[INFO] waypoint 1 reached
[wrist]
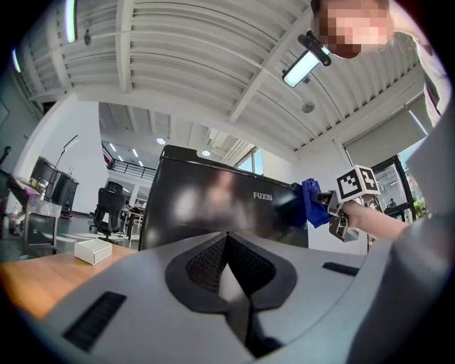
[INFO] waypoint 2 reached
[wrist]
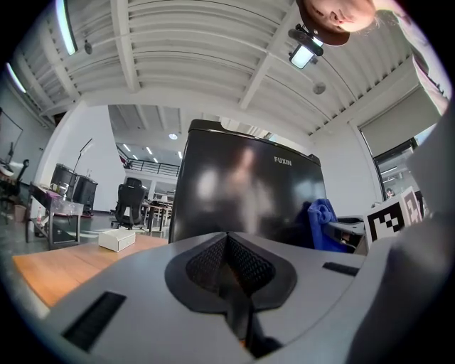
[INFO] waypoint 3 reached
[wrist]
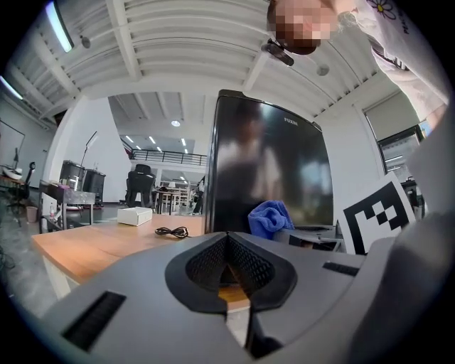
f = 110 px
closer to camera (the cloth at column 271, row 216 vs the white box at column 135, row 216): cloth
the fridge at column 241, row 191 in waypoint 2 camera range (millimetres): 182
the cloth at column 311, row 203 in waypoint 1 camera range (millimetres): 288
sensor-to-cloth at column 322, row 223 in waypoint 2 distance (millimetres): 180
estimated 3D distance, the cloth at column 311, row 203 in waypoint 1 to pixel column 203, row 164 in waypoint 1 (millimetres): 342
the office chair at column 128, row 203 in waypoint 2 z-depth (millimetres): 1433
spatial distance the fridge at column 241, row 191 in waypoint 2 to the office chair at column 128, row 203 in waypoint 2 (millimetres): 2150
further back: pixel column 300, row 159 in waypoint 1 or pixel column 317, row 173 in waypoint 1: pixel column 300, row 159 in waypoint 1
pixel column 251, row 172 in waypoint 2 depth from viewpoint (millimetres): 197
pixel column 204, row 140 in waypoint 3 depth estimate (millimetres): 5526
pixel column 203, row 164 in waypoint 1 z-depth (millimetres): 192
